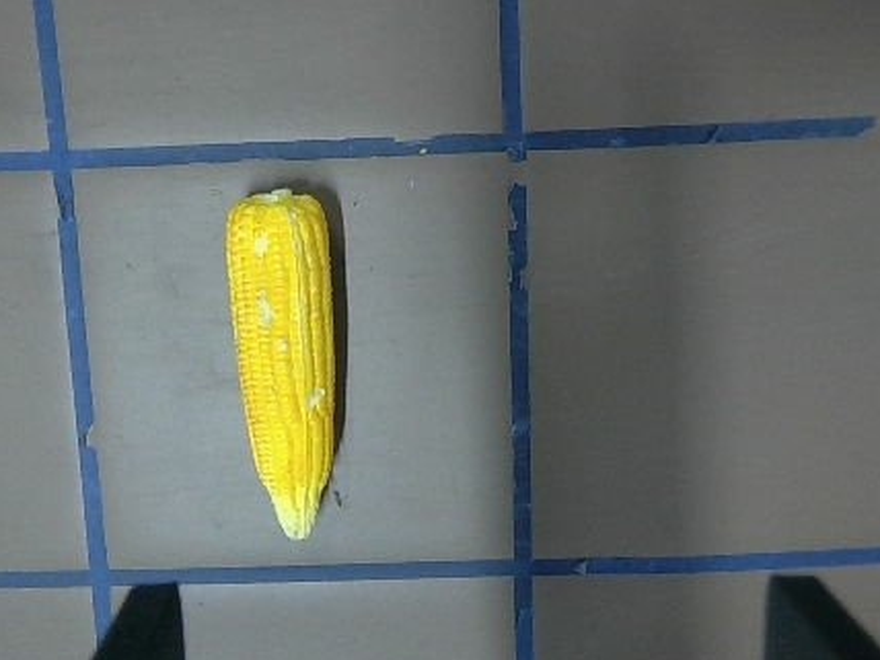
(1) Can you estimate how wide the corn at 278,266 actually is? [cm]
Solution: 4.7 centimetres.
